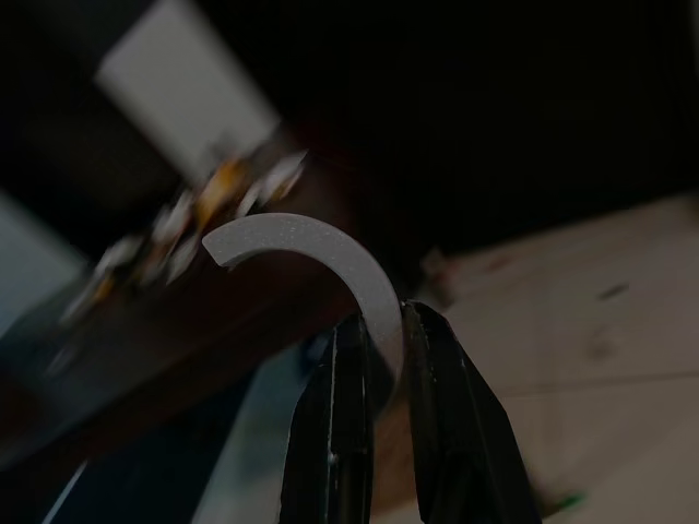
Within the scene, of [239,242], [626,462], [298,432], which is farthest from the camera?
[626,462]

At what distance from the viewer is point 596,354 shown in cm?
90.9

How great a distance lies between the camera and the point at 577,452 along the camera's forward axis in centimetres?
81.8

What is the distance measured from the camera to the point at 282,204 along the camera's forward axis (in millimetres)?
706

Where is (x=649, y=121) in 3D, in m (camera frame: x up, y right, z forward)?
(0.285, 0.629, 0.916)

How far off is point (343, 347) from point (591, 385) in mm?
954

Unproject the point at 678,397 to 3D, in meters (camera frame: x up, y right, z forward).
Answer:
(-0.253, 0.592, 0.786)

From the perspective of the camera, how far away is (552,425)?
872mm

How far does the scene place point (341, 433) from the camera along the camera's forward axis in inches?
2.77

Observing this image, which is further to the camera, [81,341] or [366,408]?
[81,341]

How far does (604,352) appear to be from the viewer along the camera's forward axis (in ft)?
2.96

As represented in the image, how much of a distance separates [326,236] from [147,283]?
2.664 ft

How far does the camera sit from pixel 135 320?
0.77 metres

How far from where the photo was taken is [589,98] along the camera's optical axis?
2.985ft

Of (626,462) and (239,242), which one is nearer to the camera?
(239,242)

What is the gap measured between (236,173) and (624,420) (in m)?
0.90

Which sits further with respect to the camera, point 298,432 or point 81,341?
point 81,341

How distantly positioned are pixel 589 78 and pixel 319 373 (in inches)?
40.08

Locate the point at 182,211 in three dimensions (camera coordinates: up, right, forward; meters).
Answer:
(0.094, -0.340, 0.898)

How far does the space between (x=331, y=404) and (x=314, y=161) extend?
2.491ft

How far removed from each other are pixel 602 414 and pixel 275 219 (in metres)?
0.94

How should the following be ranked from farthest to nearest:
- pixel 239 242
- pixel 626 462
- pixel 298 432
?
1. pixel 626 462
2. pixel 239 242
3. pixel 298 432

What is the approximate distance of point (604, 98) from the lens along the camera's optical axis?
0.91m
